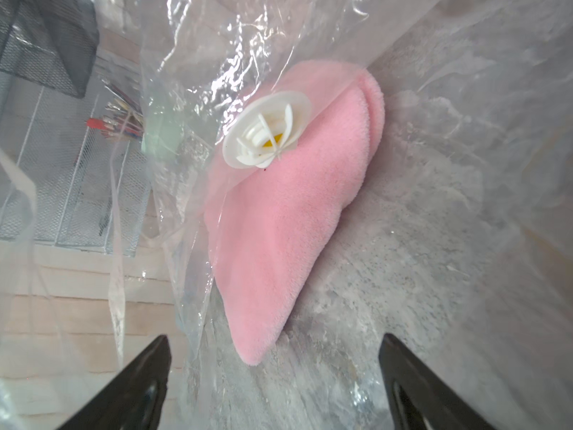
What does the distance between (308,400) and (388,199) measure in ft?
0.49

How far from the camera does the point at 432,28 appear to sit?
155 mm

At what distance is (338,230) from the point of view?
0.19 m

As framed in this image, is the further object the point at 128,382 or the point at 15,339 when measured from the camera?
the point at 15,339

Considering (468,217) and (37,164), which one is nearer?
(468,217)

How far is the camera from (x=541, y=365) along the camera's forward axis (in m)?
0.09

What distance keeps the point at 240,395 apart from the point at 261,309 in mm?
139

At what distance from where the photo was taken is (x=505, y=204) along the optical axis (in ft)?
0.35

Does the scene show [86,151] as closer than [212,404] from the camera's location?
No

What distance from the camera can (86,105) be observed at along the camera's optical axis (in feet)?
1.44

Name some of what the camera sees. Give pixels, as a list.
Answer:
- valve (266, 128)

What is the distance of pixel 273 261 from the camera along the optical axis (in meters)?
0.20

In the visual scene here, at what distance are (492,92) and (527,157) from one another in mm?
36

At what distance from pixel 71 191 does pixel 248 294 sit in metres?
0.45

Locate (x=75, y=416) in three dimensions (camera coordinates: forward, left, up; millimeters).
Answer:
(62, 56, -50)

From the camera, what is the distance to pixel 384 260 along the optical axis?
153 mm

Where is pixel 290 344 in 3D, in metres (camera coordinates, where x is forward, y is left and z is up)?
(0.214, -0.003, -0.107)

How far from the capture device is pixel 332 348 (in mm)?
174
